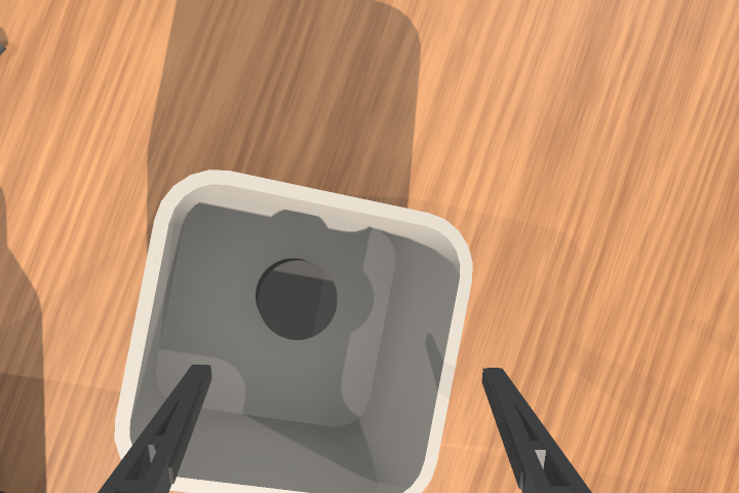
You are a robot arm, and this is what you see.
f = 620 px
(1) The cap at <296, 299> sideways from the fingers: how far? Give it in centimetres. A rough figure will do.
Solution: left: 2
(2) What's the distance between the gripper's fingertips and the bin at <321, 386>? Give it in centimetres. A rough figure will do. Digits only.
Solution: 15
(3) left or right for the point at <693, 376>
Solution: right
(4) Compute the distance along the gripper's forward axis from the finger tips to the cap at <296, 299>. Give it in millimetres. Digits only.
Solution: 113
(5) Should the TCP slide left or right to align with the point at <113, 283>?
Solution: left
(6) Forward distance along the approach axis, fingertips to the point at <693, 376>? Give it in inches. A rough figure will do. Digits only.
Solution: 6
